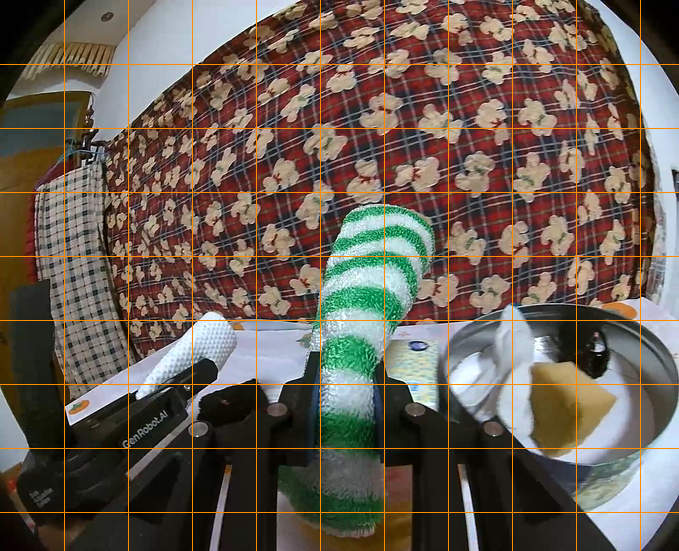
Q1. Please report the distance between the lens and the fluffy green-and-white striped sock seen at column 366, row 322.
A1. ~11.0 centimeters.

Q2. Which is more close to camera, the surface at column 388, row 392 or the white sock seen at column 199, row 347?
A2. The surface at column 388, row 392.

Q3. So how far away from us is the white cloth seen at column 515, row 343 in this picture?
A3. ~22.7 centimeters.

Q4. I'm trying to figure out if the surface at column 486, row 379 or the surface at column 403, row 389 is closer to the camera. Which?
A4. The surface at column 403, row 389.

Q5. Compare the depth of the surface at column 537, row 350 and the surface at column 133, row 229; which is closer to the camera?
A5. The surface at column 537, row 350.

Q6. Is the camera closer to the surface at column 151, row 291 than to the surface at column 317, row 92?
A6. No.

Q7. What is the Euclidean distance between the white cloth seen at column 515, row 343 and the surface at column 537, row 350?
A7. ~10.1 centimeters.

